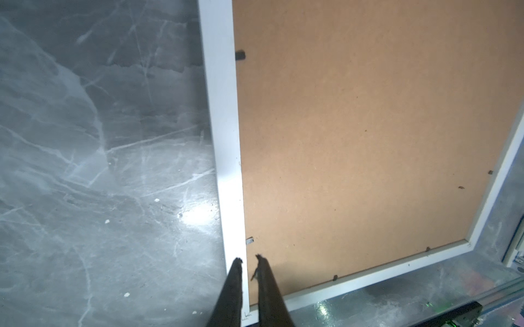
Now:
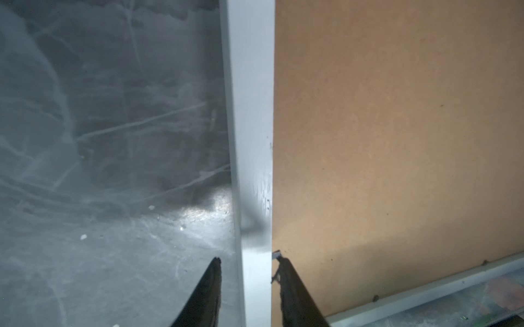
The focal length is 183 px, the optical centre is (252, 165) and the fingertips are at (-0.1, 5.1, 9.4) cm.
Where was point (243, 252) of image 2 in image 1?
[223, 237]
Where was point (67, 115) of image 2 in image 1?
[101, 135]
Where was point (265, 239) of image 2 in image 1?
[240, 228]
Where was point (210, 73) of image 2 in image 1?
[199, 106]
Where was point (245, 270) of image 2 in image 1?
[226, 251]
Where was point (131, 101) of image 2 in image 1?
[145, 125]
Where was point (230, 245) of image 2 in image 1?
[216, 230]
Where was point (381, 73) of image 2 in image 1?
[315, 112]
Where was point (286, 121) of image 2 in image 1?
[250, 147]
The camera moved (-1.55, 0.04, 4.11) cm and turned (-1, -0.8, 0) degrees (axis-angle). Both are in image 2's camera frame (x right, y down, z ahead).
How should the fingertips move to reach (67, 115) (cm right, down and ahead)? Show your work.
Same point in image 1: (101, 135)
Lens distortion: small
Without the rotation = (101, 135) rotated by (1, 0.8, 0) degrees = (105, 132)
Disparity in x = 105 - 67 = 38 px
Pixels from centre = 105 - 252 = -147 px
Depth = (focal length * move right - pixels from centre * move ahead) / disparity = (183 * (-1.55) - (-147) * 4.11) / 38 = (-283.65 - (-604.17)) / 38 = 320.52 / 38 = 8.4 cm
Right of the camera = (x - centre x) * depth / focal length = (67 - 252) * 8.4 / 183 = -8.5 cm
Down from the camera = (y - centre y) * depth / focal length = (115 - 165) * 8.4 / 183 = -2.3 cm
From the fingertips = (right, down, depth) - fingertips = (-8.5, -2.3, 8.4) - (-0.1, 5.1, 9.4) = (-8.4, -7.4, -1.0) cm
Between the fingers? no
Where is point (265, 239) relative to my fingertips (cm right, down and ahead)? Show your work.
Same point in image 1: (240, 228)
Lens distortion: small
Without the rotation = (240, 228) rotated by (1, 0.8, 0) degrees = (243, 224)
Disparity in x = 243 - 265 = -22 px
Pixels from centre = 243 - 252 = -9 px
Depth = (focal length * move right - pixels from centre * move ahead) / disparity = (183 * (-1.55) - (-9) * 4.11) / (-22) = (-283.65 - (-36.99)) / (-22) = -246.66 / (-22) = 11.2 cm
Right of the camera ≈ 0.8 cm
Down from the camera ≈ 4.3 cm
From the fingertips = (right, down, depth) - fingertips = (0.8, 4.3, 11.2) - (-0.1, 5.1, 9.4) = (0.9, -0.8, 1.8) cm
Between the fingers? no
